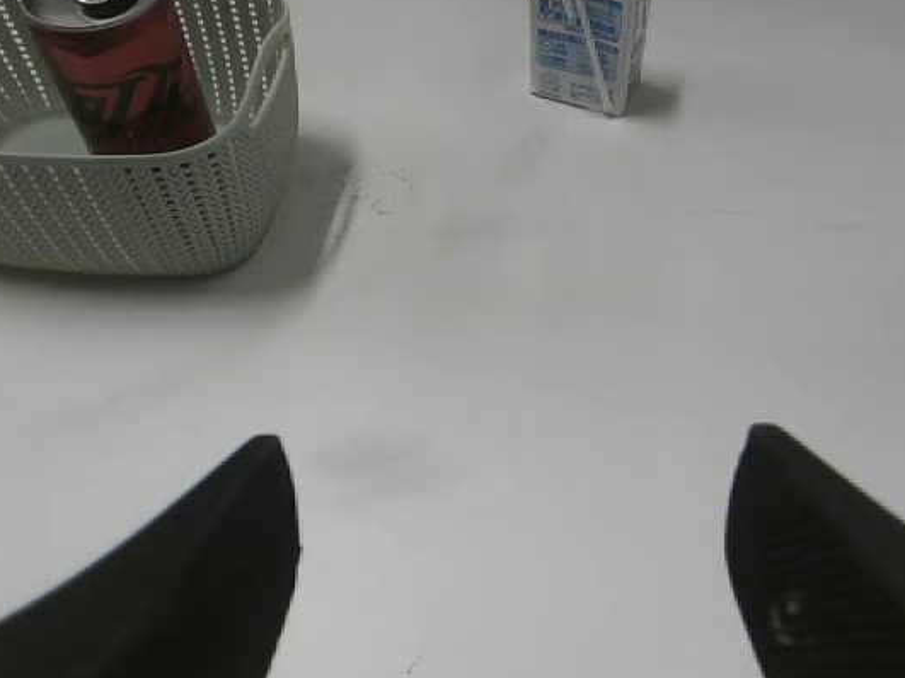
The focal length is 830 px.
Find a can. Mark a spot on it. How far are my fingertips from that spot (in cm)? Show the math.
Where the fingertips would meet: pixel (517, 500), depth ≈ 12.1 cm
Can: pixel (99, 11), depth ≈ 35.4 cm
Forward = object depth − fingertip depth = 35.4 − 12.1 = 23.3 cm
Right of the fingertips ≈ -17.7 cm
Down from the fingertips ≈ -15.7 cm
Distance = √(forward² + right² + down²) = √(23.3² + (-17.7)² + (-15.7)²) = 33.2 cm
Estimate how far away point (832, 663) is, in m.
0.091
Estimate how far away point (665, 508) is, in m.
0.350
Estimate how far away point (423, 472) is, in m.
0.361
